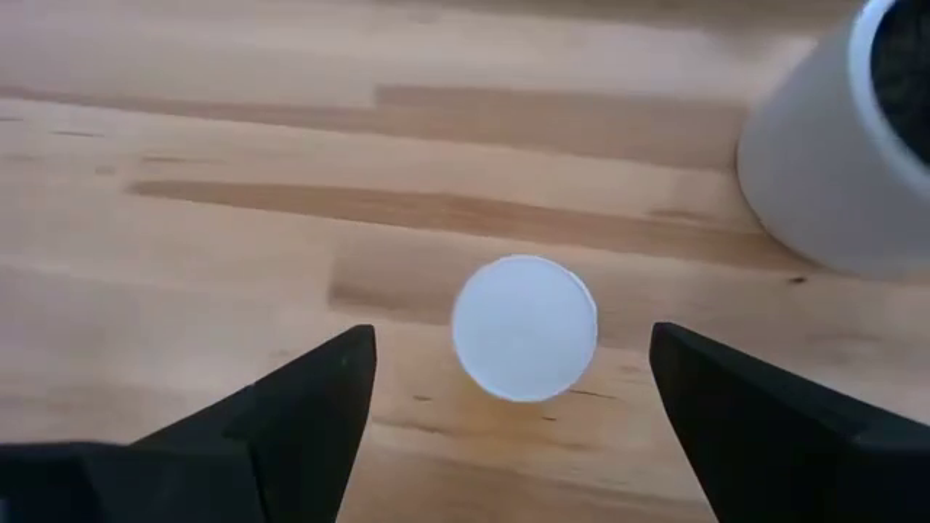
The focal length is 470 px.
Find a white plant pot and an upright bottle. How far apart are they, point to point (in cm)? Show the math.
White plant pot: at (852, 146), depth ≈ 14.9 cm
Upright bottle: at (525, 327), depth ≈ 14.2 cm
Gap across the image ≈ 12.0 cm
Depth gap = 14.9 − 14.2 = 0.7 cm
Straight-line distance = √(gap across the image² + depth gap²) = √(12.0² + 0.7²) = 12.0 cm
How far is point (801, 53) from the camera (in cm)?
23.5
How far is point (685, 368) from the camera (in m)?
0.090
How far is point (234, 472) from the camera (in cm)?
5.4
